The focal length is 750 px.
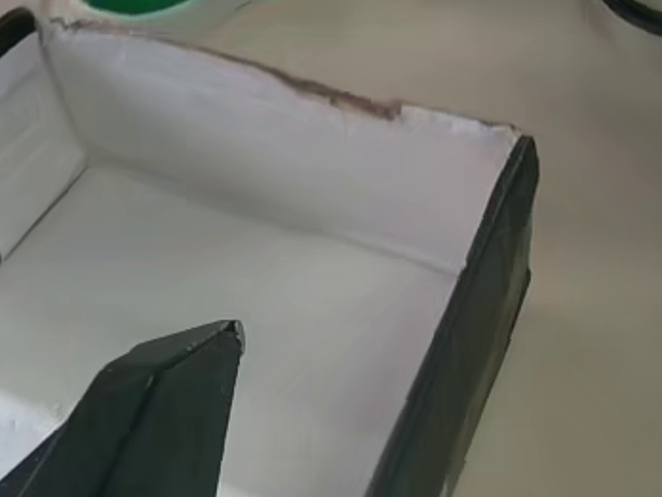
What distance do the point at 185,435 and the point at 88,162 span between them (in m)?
0.23

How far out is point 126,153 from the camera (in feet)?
0.94

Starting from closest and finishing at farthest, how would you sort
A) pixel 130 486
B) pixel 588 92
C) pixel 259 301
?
pixel 130 486
pixel 259 301
pixel 588 92

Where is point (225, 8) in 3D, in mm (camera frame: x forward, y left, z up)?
(363, 47, 110)

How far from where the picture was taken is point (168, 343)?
0.304 ft

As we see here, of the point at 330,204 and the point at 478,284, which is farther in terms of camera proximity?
the point at 330,204

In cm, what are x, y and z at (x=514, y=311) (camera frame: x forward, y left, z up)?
(23.5, -5.9, -2.0)

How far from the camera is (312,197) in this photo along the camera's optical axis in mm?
259

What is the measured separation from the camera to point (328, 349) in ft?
0.78

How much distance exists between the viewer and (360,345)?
238 millimetres

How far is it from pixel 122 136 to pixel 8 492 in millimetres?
225

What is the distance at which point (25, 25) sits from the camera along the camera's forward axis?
0.25 metres

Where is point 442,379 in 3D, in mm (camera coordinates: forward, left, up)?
(164, -25, -29)

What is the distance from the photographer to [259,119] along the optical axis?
24.5 cm

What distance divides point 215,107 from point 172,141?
0.095 ft

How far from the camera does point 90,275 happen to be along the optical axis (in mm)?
263

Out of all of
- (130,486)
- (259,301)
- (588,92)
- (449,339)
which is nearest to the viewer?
(130,486)

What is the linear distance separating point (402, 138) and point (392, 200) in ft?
0.09

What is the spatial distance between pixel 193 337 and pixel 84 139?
0.21 metres

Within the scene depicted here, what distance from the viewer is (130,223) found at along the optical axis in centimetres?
27.9

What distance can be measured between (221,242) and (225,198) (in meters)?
0.02

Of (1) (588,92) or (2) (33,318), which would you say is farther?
(1) (588,92)

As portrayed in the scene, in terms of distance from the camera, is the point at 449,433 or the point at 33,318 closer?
the point at 449,433
